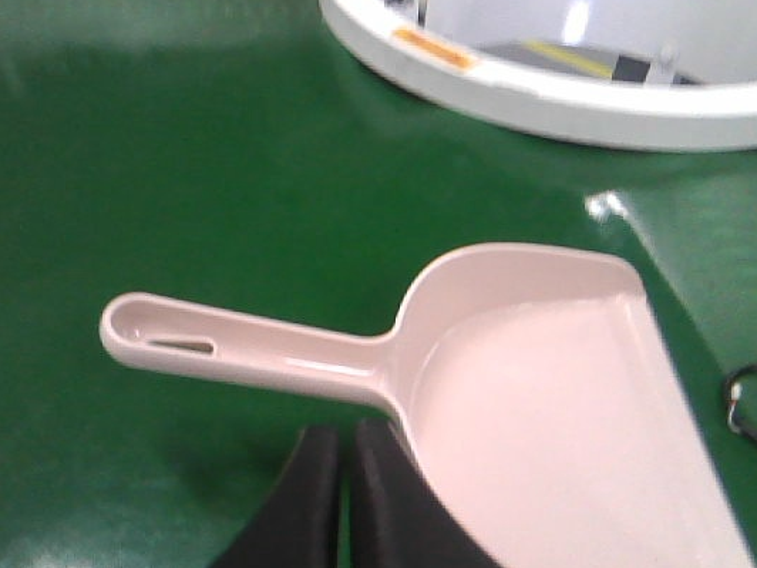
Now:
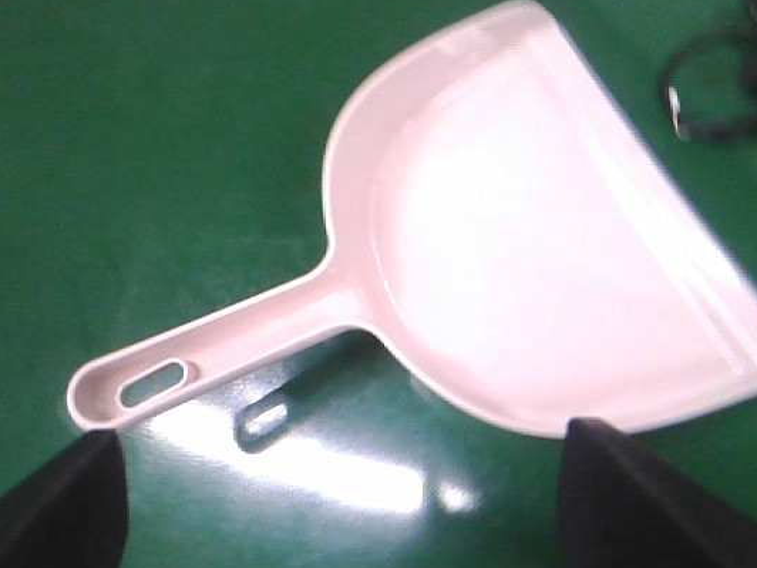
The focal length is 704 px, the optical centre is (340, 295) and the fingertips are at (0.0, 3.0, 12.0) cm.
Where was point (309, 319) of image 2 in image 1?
[340, 374]
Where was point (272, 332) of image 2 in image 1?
[299, 365]
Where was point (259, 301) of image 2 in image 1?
[307, 335]
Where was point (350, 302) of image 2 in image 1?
[381, 382]
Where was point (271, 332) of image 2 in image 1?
[298, 365]
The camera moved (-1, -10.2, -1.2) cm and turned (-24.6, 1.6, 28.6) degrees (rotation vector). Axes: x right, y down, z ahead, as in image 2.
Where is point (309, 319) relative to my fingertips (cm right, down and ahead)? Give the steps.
In image 1: (340, 374)
Lens distortion: small
Without the rotation = (340, 374) rotated by (24.6, -1.6, -28.6) degrees = (283, 72)
Disparity in y = 72 - 319 = -247 px
Pixels from centre = 72 - 295 = -223 px
Depth = (focal length * move down - pixels from centre * move ahead) / disparity = (704 * (-10.2) - (-223) * (-1.2)) / (-247) = (-7180.8 - 267.6) / (-247) = -7448.4 / (-247) = 30.2 cm
Right of the camera = (x - centre x) * depth / focal length = (309 - 340) * 30.2 / 704 = -1.3 cm
Down from the camera = (y - centre y) * depth / focal length = (319 - 295) * 30.2 / 704 = 1.0 cm
Offset = (right, down, depth) - fingertips = (-1.3, 1.0, 30.2) - (0.0, 3.0, 12.0) = (-1.3, -2.0, 18.2) cm
Between the fingers? no
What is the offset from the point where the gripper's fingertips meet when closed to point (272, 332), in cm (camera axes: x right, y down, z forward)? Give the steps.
In image 1: (299, 365)
Lens distortion: small
Without the rotation = (299, 365) rotated by (24.6, -1.6, -28.6) degrees = (241, 84)
Disparity in y = 84 - 332 = -248 px
Pixels from centre = 84 - 295 = -211 px
Depth = (focal length * move down - pixels from centre * move ahead) / disparity = (704 * (-10.2) - (-211) * (-1.2)) / (-248) = (-7180.8 - 253.2) / (-248) = -7434 / (-248) = 30.0 cm
Right of the camera = (x - centre x) * depth / focal length = (272 - 340) * 30.0 / 704 = -2.9 cm
Down from the camera = (y - centre y) * depth / focal length = (332 - 295) * 30.0 / 704 = 1.6 cm
Offset = (right, down, depth) - fingertips = (-2.9, 1.6, 30.0) - (0.0, 3.0, 12.0) = (-2.9, -1.4, 18.0) cm
Between the fingers? no
